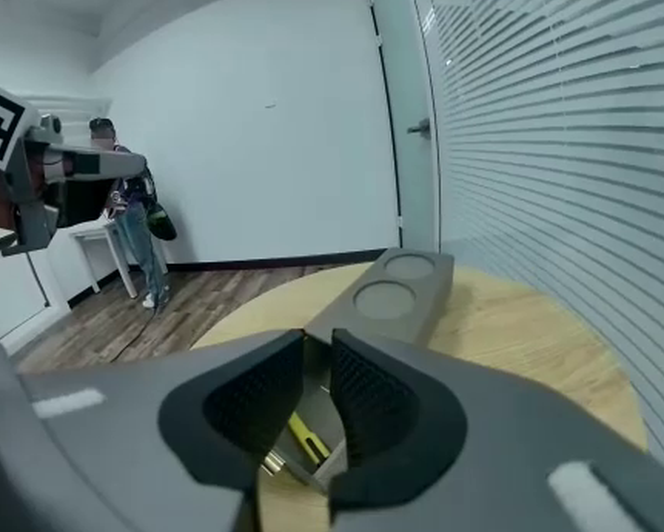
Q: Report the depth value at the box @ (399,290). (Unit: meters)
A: 0.304 m.
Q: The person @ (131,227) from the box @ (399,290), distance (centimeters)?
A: 201.2 cm.
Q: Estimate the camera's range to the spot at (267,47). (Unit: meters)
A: 1.219 m.
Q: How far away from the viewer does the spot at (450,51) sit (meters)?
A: 0.448 m.
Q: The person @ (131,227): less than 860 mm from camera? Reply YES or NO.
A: NO.
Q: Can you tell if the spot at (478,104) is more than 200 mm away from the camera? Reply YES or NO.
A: YES.
